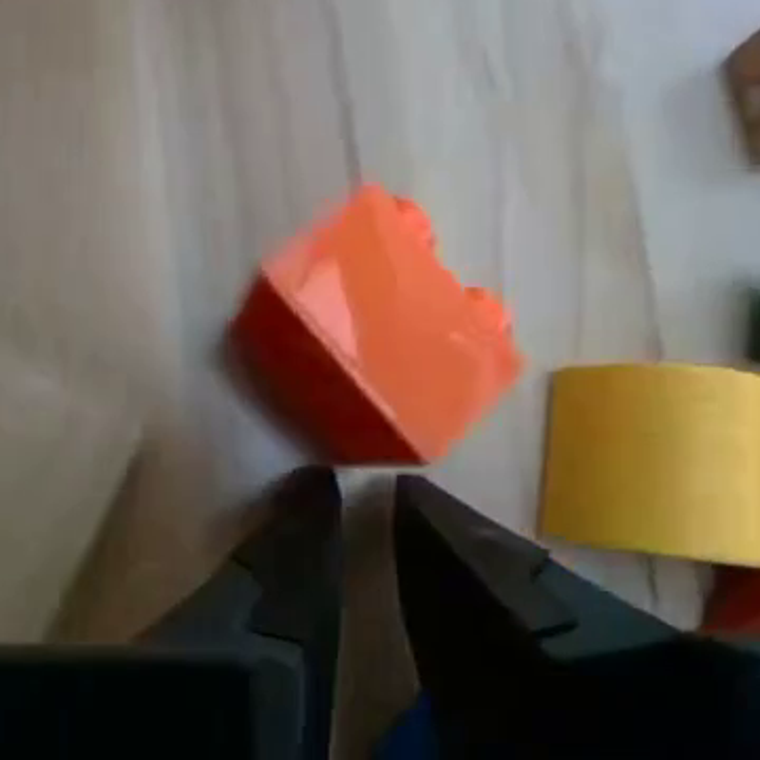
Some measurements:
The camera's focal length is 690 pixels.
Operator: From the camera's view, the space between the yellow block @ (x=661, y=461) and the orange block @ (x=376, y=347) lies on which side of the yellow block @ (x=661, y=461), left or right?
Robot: Left.
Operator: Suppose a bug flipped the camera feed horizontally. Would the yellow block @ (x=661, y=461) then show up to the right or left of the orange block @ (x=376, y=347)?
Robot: Left.
